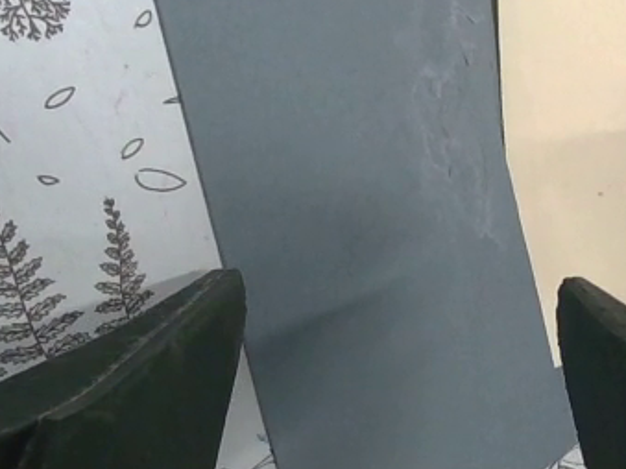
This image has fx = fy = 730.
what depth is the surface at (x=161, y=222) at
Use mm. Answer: 147 millimeters
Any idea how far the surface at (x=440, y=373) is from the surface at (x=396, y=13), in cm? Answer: 9.3 centimeters
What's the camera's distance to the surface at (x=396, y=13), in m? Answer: 0.168 meters
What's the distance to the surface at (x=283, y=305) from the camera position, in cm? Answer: 16.4 centimeters
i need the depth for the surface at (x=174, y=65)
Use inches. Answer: 5.6 inches
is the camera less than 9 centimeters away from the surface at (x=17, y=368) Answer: No
